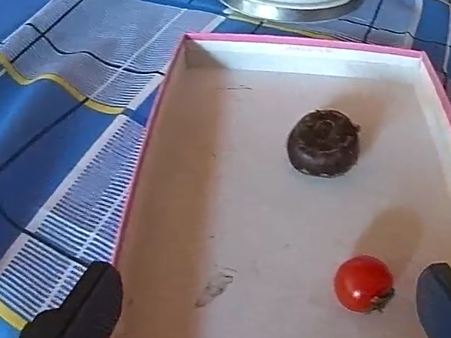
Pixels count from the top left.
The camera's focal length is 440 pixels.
[INFO] the dark fruit at column 325, row 140 measured width: 4.3 centimetres
[INFO] depth at the dark fruit at column 325, row 140: 25.2 centimetres
